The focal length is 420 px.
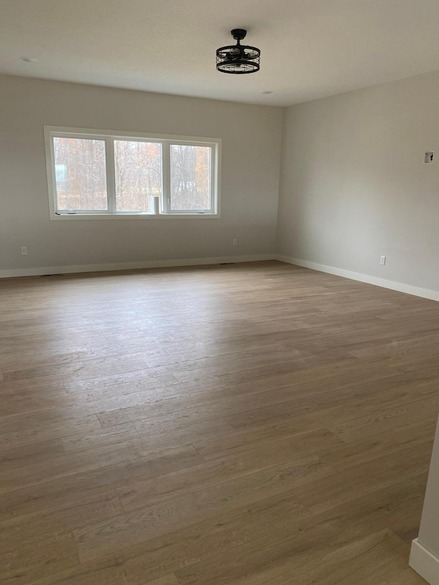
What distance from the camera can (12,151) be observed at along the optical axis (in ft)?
18.7

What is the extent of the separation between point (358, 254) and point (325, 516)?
5038mm

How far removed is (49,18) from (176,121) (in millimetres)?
3136

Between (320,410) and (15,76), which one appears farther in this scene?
(15,76)

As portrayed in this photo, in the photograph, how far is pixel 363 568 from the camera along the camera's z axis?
4.71 ft

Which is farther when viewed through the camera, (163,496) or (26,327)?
(26,327)

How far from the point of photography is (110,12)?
3.42m

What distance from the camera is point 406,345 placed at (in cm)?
357

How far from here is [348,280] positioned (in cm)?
621

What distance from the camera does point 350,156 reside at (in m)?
6.14

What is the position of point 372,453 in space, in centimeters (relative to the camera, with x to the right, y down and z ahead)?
(75, 79, 207)

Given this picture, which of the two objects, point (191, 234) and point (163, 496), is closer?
point (163, 496)

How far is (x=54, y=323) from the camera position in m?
4.04

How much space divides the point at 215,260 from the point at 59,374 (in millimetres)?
4731

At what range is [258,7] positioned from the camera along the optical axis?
10.9 ft

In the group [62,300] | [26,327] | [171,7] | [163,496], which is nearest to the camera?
[163,496]

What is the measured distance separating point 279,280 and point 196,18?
3.47 m

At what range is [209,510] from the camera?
1.69m

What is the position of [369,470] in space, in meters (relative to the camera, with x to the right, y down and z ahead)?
(0.69, 0.82, 1.95)

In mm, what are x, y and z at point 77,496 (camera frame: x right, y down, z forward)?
(-590, 848, 1763)

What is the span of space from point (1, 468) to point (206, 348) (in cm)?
179

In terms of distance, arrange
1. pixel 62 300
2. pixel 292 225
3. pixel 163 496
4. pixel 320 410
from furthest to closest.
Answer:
pixel 292 225 → pixel 62 300 → pixel 320 410 → pixel 163 496

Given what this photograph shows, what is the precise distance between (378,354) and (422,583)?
83.8 inches
